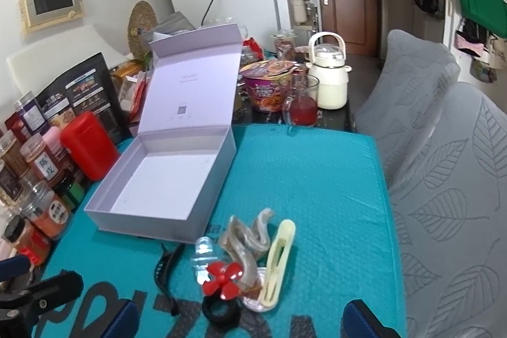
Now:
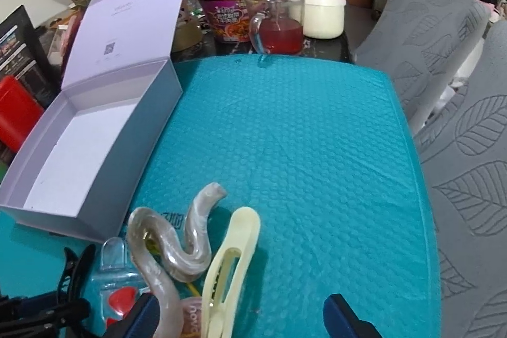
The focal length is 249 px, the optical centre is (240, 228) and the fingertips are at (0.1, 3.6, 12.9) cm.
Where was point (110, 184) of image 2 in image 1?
[201, 206]
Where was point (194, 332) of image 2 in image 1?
[258, 286]
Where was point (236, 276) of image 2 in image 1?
[283, 254]
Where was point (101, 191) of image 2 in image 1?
[196, 211]
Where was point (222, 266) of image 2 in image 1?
[277, 247]
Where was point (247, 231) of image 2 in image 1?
[288, 231]
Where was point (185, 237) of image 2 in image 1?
[255, 234]
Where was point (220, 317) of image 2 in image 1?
[275, 273]
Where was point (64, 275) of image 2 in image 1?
[159, 262]
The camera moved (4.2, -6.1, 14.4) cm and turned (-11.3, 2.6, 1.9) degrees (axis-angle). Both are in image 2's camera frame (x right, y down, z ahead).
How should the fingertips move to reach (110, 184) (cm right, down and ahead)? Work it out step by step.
Same point in image 1: (201, 206)
Lens distortion: too large to triangulate
Estimated depth ≈ 19.8 cm
Right of the camera ≈ -11.7 cm
Down from the camera ≈ -3.9 cm
Offset = (right, down, depth) − fingertips = (-11.7, -3.9, 19.8) − (0.1, 3.6, 12.9) = (-11.8, -7.5, 6.9) cm
Between the fingers? no
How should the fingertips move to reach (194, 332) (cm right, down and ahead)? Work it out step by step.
Same point in image 1: (258, 286)
Lens distortion: small
Corrected for the turn = (258, 286) rotated by (11.3, -2.6, -1.9) degrees = (247, 235)
Parallax in y = 235 − 332 = -97 px
Pixels from centre = 235 − 228 = 7 px
Depth = (focal length × move down − pixels from centre × move ahead) ÷ parallax = (249 × (-6.1) − 7 × 14.4) ÷ (-97) = (-1518.9 − 100.8) ÷ (-97) = -1619.7 ÷ (-97) = 16.7 cm
Right of the camera ≈ -3.4 cm
Down from the camera ≈ 7.6 cm
Offset = (right, down, depth) − fingertips = (-3.4, 7.6, 16.7) − (0.1, 3.6, 12.9) = (-3.5, 4.0, 3.8) cm
Between the fingers? no
